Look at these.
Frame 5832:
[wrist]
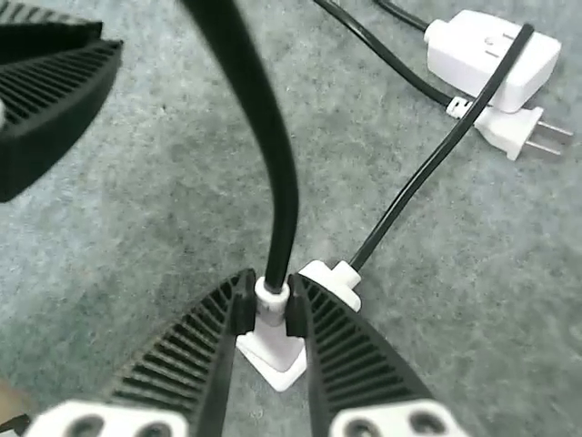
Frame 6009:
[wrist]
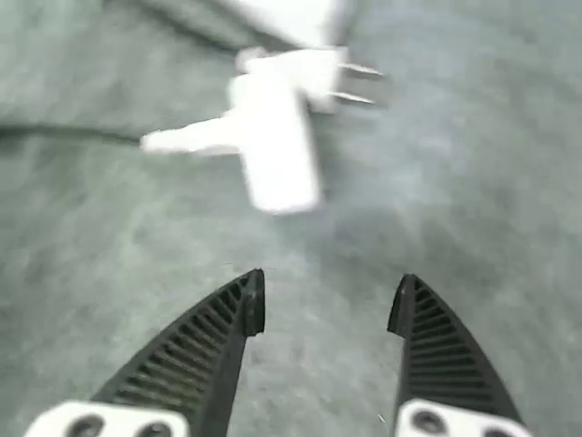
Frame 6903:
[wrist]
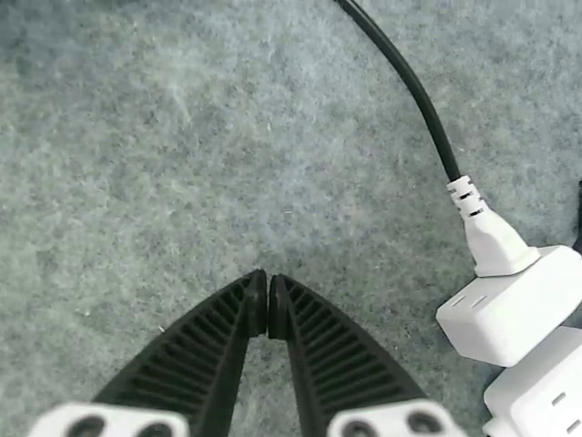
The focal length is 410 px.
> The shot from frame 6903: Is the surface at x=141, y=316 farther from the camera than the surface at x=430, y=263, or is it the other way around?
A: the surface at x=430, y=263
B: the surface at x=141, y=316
A
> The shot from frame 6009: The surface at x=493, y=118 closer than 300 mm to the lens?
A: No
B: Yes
B
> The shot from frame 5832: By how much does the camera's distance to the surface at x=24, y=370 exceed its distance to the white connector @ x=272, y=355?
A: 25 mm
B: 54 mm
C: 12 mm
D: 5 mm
B
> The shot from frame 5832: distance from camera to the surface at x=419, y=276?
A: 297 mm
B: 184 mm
B
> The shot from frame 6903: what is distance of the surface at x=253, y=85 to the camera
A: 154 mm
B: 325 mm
A
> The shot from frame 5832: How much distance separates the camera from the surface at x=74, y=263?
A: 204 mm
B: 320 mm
A
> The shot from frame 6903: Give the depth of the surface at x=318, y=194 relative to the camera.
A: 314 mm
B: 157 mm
B
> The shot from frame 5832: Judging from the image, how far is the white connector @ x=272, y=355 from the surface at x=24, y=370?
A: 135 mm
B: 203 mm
A
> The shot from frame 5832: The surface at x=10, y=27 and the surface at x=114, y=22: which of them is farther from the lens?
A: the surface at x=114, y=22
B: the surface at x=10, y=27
A
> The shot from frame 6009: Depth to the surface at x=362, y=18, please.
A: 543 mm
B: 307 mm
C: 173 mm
C
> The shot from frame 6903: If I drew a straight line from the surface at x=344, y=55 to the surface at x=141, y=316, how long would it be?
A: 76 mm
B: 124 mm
B
